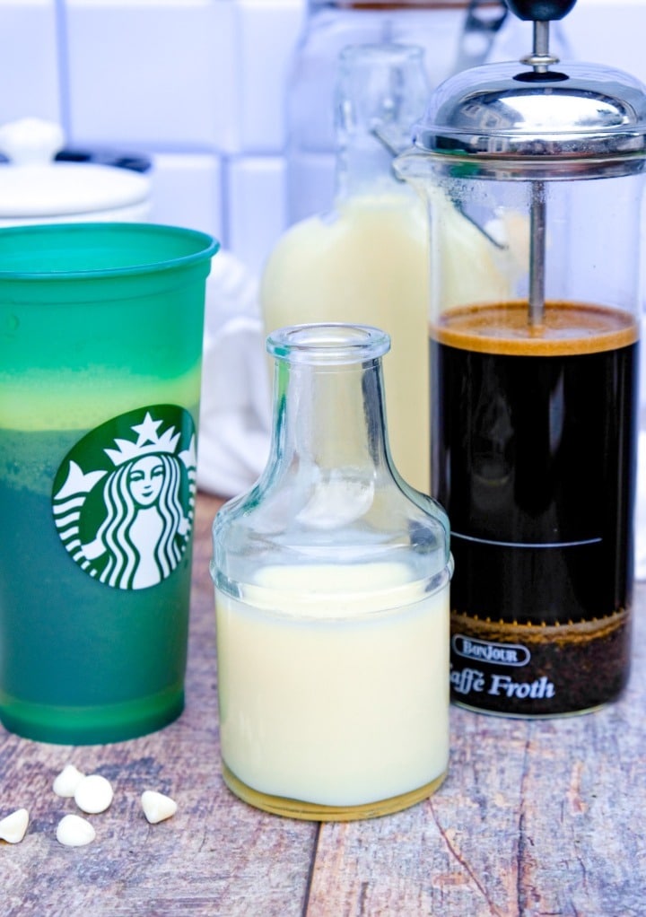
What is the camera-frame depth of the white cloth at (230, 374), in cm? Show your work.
Edges: (240, 261), (228, 498)
Real size across the line of sight: about 9.8 cm
Apparent size = sqrt((240 - 228)^2 + (498 - 261)^2) = 237 px
Focal length: about 2500 px
Depth = focal length * real size / apparent size = 2500 * 9.8 / 237 = 103.4 cm
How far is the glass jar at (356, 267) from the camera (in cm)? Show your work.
Edges: (403, 44), (406, 481)
Real size across the line of sight: about 15.9 cm
Apparent size = sqrt((406 - 403)^2 + (481 - 44)^2) = 437 px
Depth = focal length * real size / apparent size = 2500 * 15.9 / 437 = 91.0 cm
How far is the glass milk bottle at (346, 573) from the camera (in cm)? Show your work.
Edges: (330, 323), (330, 820)
Real size across the line of sight: about 15.3 cm
Apparent size = 820 - 323 = 497 px
Depth = focal length * real size / apparent size = 2500 * 15.3 / 497 = 77.0 cm
